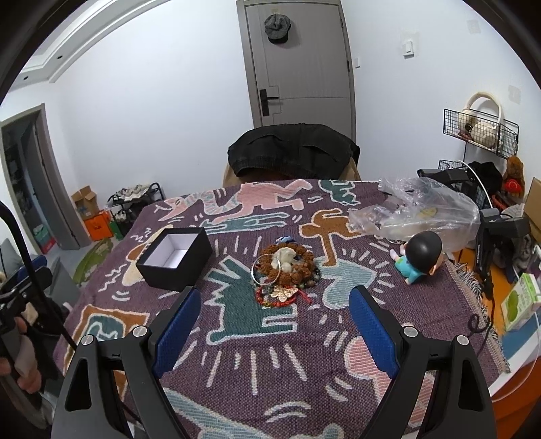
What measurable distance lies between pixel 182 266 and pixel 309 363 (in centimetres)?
23.8

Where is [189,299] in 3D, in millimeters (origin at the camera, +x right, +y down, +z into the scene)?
(-43, 34, 96)

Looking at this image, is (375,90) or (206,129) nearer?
(375,90)

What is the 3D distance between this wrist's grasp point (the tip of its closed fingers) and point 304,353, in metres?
0.154

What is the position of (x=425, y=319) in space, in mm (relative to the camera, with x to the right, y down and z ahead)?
(219, 125, 222)

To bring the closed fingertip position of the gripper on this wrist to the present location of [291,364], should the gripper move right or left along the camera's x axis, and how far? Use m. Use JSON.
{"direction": "right", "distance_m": 0.021}

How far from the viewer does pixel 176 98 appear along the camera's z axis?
1.393 m

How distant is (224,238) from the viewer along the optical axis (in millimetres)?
450

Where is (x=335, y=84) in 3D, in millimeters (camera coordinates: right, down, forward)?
(524, -1249, 1377)

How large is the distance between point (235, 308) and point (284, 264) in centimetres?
10.4

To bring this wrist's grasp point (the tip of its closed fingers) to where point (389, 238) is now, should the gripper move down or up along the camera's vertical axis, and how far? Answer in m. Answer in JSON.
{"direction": "up", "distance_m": 0.026}

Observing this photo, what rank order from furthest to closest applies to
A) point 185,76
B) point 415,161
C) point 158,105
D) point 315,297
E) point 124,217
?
point 124,217 > point 158,105 > point 185,76 > point 415,161 > point 315,297

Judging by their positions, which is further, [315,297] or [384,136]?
[384,136]

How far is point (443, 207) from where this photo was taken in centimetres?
30.3

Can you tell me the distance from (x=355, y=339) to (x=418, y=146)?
106.1cm

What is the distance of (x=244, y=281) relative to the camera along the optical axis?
13.50 inches

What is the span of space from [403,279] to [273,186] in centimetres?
41.5

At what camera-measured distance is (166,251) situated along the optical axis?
16.01 inches

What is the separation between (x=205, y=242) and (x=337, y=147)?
1.923ft

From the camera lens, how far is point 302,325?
26.1cm

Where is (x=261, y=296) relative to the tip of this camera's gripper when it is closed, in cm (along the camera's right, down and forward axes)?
(-2.1, 6.3, 18.3)

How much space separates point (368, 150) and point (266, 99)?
92.5 centimetres

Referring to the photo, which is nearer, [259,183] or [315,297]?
[315,297]

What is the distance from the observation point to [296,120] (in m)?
1.575

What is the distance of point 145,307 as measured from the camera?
30.5 centimetres

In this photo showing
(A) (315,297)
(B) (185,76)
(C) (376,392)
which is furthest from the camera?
(B) (185,76)

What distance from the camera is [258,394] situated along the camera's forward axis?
0.613ft
